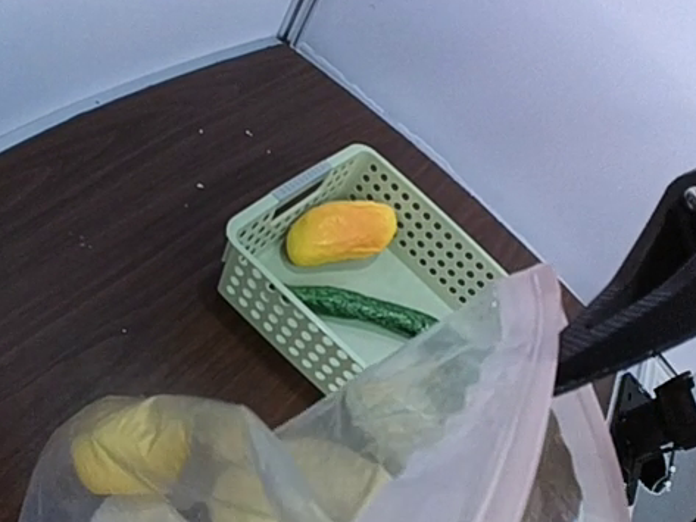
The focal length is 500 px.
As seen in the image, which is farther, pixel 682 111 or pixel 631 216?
pixel 631 216

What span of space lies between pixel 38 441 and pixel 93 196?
237mm

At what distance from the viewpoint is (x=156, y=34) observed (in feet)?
1.748

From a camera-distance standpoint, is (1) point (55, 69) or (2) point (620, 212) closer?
(1) point (55, 69)

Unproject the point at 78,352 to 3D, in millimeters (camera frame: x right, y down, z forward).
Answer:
(-209, 68, 340)

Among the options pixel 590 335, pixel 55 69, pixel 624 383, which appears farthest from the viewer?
pixel 624 383

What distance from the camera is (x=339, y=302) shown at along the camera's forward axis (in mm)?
449

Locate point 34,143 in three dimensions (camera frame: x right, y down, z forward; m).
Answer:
(-0.319, -0.127, 0.429)

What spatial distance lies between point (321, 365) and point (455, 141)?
1.522ft

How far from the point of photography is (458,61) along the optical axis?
0.659m

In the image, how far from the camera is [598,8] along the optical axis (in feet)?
1.712

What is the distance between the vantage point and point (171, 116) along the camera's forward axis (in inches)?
20.86

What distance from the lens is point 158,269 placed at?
41.3cm

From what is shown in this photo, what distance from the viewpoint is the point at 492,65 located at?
63.7cm

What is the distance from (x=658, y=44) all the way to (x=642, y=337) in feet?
2.004

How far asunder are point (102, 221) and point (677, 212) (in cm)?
43.7

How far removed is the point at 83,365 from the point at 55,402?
0.037 m

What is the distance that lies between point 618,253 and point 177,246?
1.986 ft

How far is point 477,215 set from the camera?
2.212ft

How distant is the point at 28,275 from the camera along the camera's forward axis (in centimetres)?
35.5

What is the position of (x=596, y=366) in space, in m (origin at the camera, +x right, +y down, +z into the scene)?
(0.049, 0.020, 0.087)

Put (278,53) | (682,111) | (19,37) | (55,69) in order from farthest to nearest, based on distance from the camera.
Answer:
(278,53) > (682,111) > (55,69) > (19,37)

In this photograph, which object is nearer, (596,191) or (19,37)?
(19,37)
